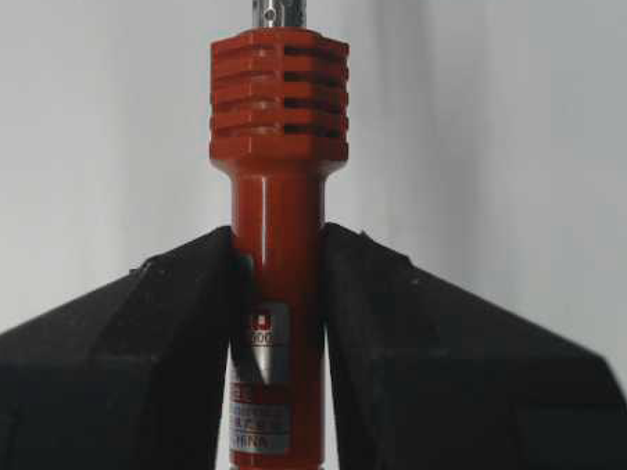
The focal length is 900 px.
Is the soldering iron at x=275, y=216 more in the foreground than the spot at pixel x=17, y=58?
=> Yes
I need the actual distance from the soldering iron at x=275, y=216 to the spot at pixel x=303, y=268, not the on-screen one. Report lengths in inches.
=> Roughly 0.4 inches in a straight line.
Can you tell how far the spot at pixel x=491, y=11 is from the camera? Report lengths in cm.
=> The camera is 21.5 centimeters from the spot at pixel x=491, y=11.
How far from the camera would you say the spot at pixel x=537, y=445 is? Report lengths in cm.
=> Around 7.5 centimeters.
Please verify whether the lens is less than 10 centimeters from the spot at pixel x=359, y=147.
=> No
